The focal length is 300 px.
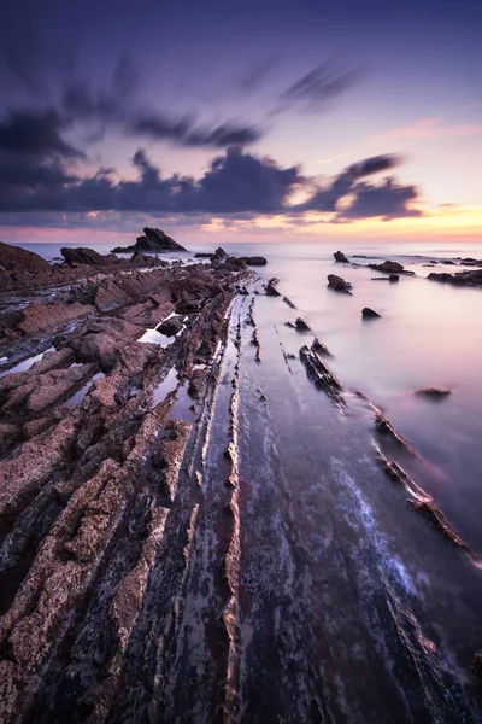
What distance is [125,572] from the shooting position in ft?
12.6

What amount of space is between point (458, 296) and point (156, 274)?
33.0 m

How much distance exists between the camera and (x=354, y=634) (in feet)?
11.0

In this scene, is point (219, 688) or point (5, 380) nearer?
point (219, 688)

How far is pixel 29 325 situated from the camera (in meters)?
14.4

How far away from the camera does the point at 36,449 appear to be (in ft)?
18.5

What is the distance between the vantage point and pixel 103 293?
21578 millimetres

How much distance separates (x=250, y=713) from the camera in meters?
2.72

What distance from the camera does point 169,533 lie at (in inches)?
174

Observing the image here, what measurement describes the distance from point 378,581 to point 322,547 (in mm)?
785

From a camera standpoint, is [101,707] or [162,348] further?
[162,348]

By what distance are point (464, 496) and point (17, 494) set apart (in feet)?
26.1

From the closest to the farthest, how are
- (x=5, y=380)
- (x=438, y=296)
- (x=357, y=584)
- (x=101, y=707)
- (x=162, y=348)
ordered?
(x=101, y=707) → (x=357, y=584) → (x=5, y=380) → (x=162, y=348) → (x=438, y=296)

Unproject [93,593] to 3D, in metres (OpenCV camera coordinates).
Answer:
(-1.79, 2.80, 3.62)

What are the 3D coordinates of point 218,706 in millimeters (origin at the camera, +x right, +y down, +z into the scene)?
(-205, 3167, 2748)

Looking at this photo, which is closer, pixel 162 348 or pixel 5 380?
pixel 5 380

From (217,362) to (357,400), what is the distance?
5090 mm

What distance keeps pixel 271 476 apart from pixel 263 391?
12.3ft

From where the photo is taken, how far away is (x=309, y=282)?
42312 millimetres

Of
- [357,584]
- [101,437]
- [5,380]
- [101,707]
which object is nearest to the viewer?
[101,707]

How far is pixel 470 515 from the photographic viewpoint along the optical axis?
17.1 feet

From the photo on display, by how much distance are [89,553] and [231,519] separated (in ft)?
6.64

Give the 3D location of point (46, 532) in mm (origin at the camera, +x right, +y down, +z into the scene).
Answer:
(-2804, 2457, 4301)
